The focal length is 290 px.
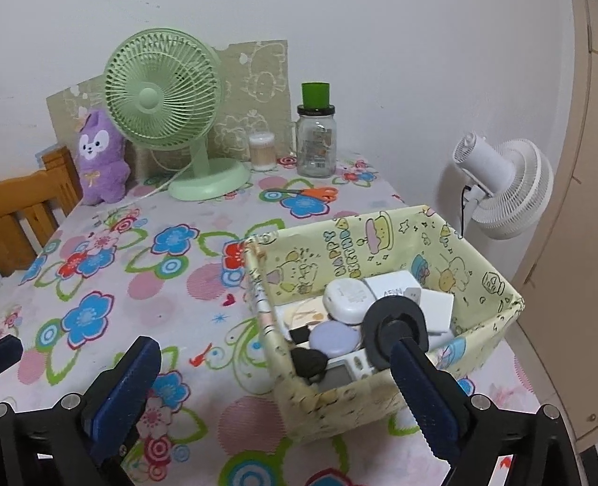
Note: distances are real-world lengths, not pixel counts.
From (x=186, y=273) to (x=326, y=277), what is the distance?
0.18m

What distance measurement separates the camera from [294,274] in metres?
0.27

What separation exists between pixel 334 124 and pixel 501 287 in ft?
1.40

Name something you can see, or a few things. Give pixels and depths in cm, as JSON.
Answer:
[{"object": "filled box", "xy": [376, 399], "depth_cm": 14.3}]

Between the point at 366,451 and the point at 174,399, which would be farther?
the point at 174,399

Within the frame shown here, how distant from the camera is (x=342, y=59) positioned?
557 millimetres

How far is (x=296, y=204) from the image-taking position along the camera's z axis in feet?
1.58

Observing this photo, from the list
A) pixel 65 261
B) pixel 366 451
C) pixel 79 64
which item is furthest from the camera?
pixel 79 64

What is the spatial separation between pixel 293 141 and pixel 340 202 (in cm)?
25.5

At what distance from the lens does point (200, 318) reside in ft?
0.97

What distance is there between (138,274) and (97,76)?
0.50 m

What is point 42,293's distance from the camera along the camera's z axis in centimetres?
31.6

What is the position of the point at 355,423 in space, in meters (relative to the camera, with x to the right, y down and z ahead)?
(0.042, 0.124, 0.171)

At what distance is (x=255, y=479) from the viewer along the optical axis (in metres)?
0.16

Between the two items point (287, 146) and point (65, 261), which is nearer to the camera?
point (65, 261)

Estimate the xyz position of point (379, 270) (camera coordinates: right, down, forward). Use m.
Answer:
(0.087, 0.029, 0.304)

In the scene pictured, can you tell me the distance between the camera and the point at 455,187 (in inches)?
31.69

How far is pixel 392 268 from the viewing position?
30.8cm
